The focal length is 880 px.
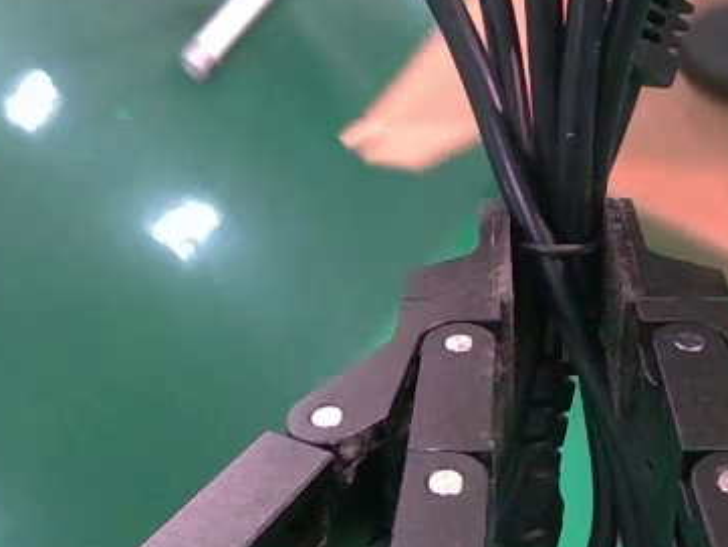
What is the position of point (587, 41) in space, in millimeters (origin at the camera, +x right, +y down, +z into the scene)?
(37, -38, 139)

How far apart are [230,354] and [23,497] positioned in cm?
16.1

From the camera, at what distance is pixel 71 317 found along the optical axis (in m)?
0.631

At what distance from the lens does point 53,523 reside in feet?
1.883

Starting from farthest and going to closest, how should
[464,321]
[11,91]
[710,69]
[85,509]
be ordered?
[11,91]
[85,509]
[710,69]
[464,321]

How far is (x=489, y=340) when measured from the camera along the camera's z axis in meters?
0.119

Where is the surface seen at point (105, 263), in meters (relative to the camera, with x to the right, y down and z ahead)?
(-0.172, -0.008, 0.637)

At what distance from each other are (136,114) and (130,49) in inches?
2.85

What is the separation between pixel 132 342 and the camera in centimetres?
59.8

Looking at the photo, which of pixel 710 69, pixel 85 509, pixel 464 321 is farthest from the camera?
pixel 85 509

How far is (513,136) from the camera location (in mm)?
152

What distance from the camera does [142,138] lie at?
2.206 feet

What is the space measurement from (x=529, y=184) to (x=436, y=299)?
3.3 centimetres

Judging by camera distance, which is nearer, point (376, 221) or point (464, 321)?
point (464, 321)

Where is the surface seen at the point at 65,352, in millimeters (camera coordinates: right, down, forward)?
(-193, 51, 622)

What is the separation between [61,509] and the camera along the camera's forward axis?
22.61 inches

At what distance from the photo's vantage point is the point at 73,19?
773 millimetres

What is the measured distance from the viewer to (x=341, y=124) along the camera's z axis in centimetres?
59.3

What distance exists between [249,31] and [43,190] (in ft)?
0.638

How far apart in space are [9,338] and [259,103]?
0.234 metres

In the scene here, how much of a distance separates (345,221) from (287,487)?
46.1cm

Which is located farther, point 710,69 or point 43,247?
point 43,247

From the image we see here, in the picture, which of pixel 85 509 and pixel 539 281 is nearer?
pixel 539 281
